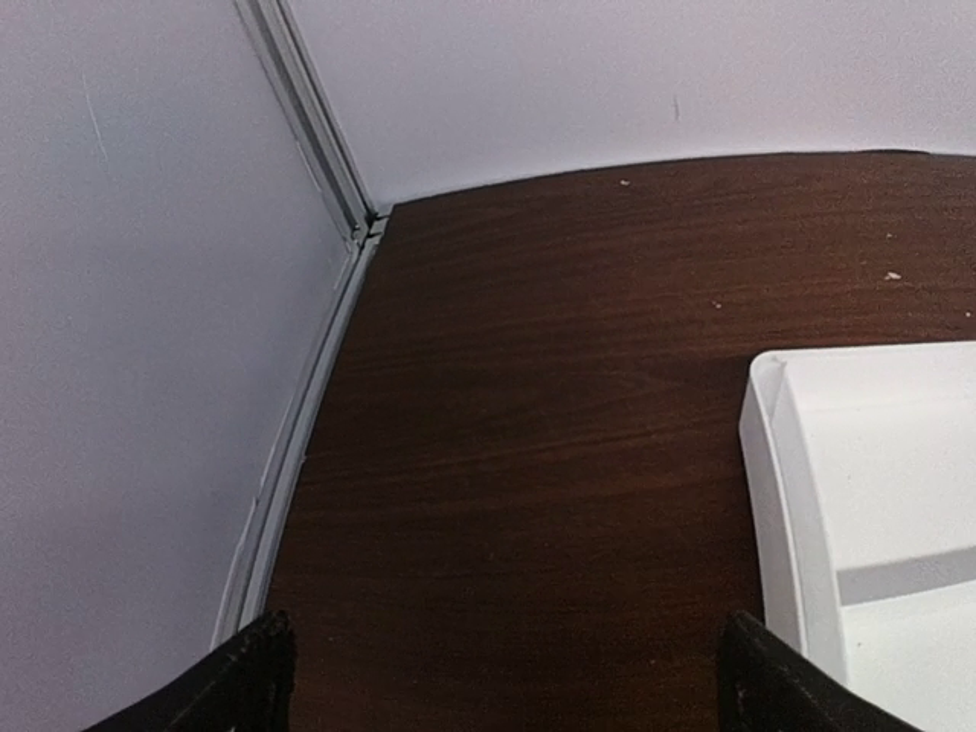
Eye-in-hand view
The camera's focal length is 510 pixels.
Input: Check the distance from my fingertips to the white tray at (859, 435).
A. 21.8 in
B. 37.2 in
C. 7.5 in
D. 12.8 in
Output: C
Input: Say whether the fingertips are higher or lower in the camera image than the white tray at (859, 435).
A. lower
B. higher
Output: A
